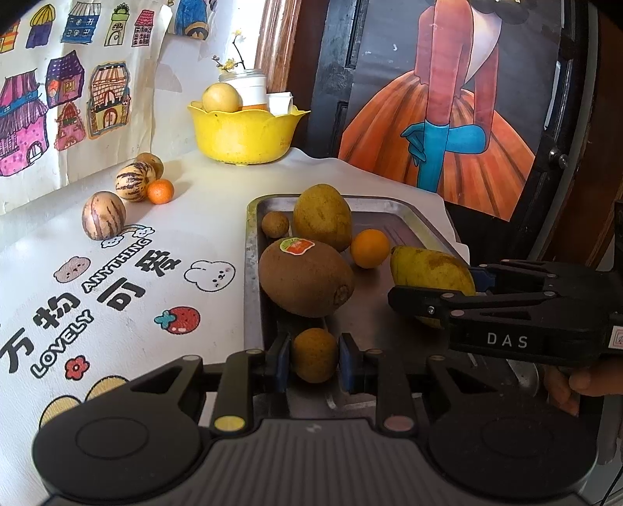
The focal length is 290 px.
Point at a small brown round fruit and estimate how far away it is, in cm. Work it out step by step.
Position in the image: (314, 355)
Endpoints: (314, 327), (314, 383)
Apparent span = 383 - 327 = 56 px
Actual span ≈ 2.8 cm
Depth = focal length * actual span / apparent span = 290 * 2.8 / 56 = 14.5 cm
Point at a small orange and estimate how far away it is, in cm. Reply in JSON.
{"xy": [161, 192], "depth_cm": 29.3}
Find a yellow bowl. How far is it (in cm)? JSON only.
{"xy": [243, 130], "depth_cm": 39.0}
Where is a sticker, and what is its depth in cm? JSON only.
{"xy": [297, 246], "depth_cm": 17.8}
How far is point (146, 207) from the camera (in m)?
0.293
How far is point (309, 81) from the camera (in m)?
0.624
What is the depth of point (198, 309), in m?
0.185
